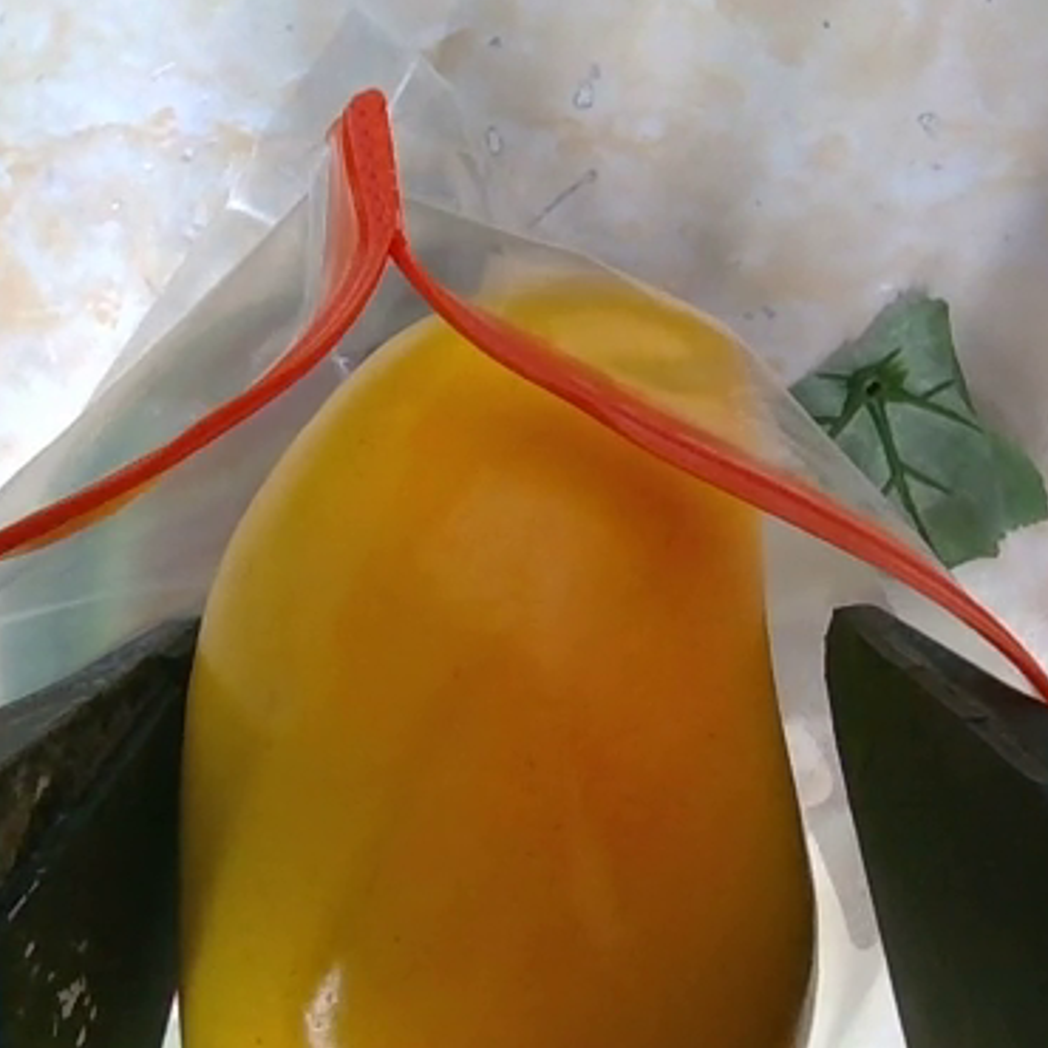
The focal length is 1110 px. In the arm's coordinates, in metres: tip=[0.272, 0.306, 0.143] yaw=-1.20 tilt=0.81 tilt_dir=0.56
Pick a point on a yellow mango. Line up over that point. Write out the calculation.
Yellow mango: pixel (497, 902)
Where the gripper would land: (541, 630)
Error right in the picture ~ 0.008 m, ignoring height (the point only appears left of the landing spot because of the viewpoint)
Error up in the picture ~ -0.013 m
Picture right, in the arm's axes = (cos(yaw), sin(yaw)) = (cos(-1.20), sin(-1.20)) = (0.362, -0.932)
Picture up, in the arm's axes = (-sin(yaw), cos(yaw)) = (0.932, 0.362)
Move = error right * picture right + error up * picture up = 0.008 * (0.362, -0.932) + (-0.013) * (0.932, 0.362) = (-0.009, -0.012) m
Goal = tip + move = (0.272, 0.306) + (-0.009, -0.012) = (0.263, 0.294) m
Distance to move = sqrt((-0.009)**2 + (-0.012)**2) = 0.015 m
Lined up before moving (within 0.02 m)? 0.015 < 0.02, so yes
